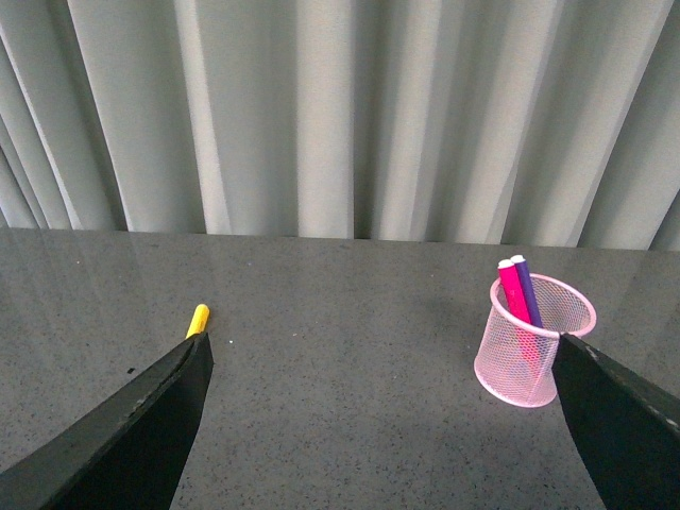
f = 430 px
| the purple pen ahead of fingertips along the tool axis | 0.252m. |
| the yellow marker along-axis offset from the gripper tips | 0.307m. |
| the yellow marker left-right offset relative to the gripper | 0.163m left. |
